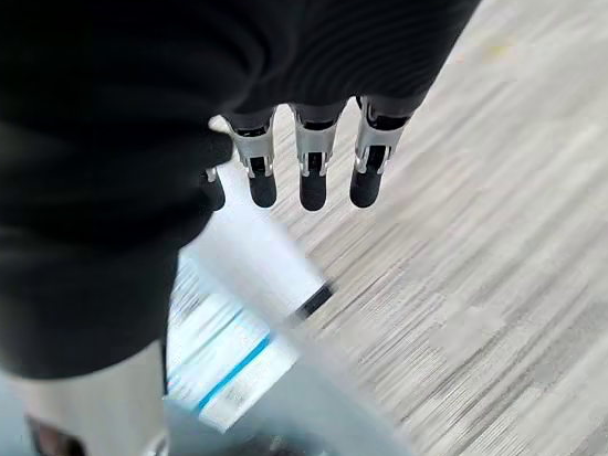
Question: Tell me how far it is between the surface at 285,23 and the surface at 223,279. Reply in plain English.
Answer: Going straight from the surface at 285,23 to the surface at 223,279 covers 22.0 centimeters.

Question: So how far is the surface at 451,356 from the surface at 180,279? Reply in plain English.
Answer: Measured in 3D, the distance from the surface at 451,356 to the surface at 180,279 is 60.4 centimeters.

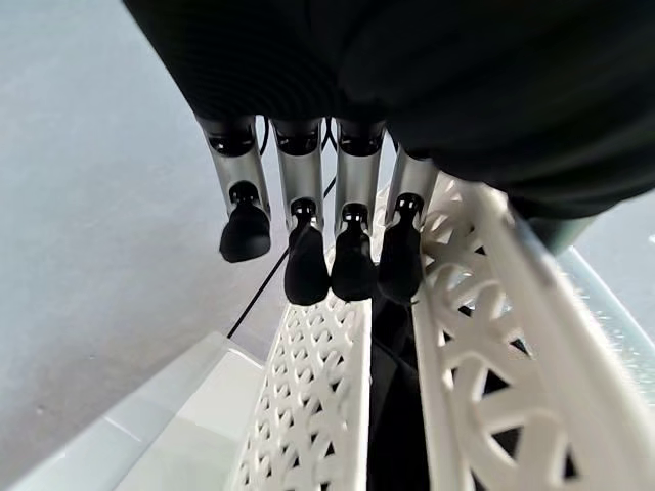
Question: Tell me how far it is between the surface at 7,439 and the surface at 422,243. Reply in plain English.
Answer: Going straight from the surface at 7,439 to the surface at 422,243 covers 63.1 centimeters.

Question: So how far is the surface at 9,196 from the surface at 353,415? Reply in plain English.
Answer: Measured in 3D, the distance from the surface at 9,196 to the surface at 353,415 is 59.2 centimeters.

